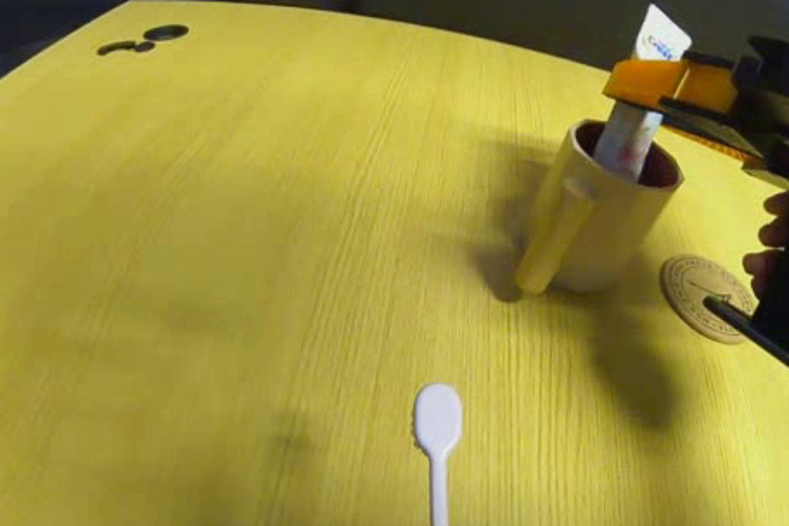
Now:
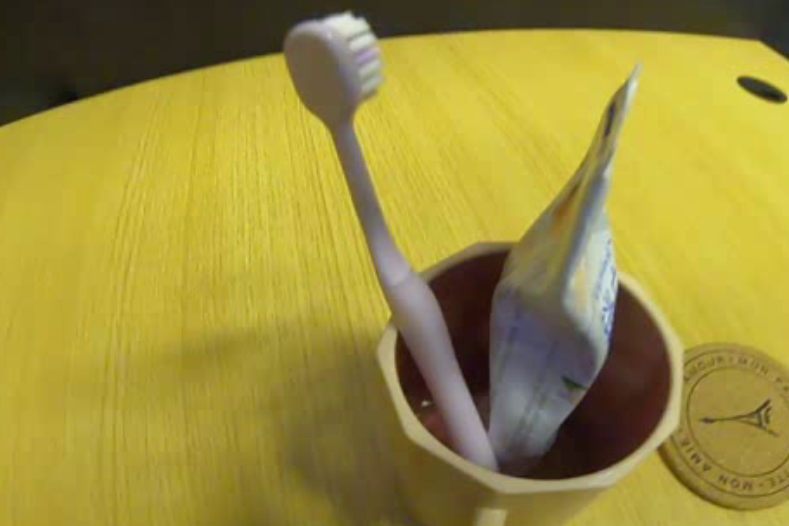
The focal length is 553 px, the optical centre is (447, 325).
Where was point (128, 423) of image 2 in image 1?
[373, 164]
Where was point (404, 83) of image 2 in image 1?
[582, 94]
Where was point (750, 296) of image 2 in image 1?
[729, 249]
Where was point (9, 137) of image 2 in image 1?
[303, 18]
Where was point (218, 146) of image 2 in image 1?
[456, 77]
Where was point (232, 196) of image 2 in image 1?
[460, 101]
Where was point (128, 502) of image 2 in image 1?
[359, 192]
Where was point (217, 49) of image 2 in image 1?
[468, 25]
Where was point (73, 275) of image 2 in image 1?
[353, 99]
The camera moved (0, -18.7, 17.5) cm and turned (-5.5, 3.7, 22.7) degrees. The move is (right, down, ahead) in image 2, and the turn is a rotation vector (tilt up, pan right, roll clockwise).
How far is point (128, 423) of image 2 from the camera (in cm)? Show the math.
Match in image 1: (373, 164)
Lens distortion: too large to triangulate
Depth ≈ 20.9 cm
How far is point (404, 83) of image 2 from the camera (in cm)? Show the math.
Match in image 1: (582, 94)
Lens distortion: too large to triangulate
Depth ≈ 37.5 cm
